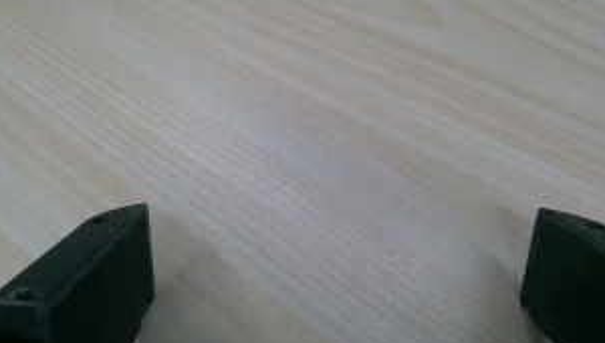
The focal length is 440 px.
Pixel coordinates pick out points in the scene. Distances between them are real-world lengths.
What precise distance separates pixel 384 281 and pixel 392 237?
0.038ft

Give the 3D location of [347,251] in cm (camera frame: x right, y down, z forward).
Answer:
(1.1, 1.9, 10.6)

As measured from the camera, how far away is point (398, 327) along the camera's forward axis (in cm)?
9.7

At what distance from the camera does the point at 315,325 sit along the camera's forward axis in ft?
0.318

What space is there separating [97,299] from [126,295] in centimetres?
1.0

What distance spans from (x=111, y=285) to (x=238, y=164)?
0.054 metres

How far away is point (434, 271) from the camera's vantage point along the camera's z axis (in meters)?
0.104

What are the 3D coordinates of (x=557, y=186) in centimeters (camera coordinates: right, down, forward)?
(6.7, 0.4, 11.6)

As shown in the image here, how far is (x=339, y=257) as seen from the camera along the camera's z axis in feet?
0.344

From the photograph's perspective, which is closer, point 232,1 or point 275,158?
point 275,158

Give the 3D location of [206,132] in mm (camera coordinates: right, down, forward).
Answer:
(-27, -11, 123)

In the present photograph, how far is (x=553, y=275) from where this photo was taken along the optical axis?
0.264ft

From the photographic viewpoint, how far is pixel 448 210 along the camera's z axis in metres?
0.112

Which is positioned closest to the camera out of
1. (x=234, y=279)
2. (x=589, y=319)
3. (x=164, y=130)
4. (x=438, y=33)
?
(x=589, y=319)

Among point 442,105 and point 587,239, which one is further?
point 442,105

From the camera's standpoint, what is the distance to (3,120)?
0.409 feet

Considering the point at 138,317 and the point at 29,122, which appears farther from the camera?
the point at 29,122

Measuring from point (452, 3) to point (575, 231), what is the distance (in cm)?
10.2

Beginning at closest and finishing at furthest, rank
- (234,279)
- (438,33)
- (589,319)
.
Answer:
(589,319)
(234,279)
(438,33)

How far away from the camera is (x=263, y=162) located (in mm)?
118

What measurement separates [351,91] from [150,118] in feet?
0.194

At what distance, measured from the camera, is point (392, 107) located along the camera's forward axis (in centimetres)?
12.8

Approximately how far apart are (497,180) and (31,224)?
0.397 feet
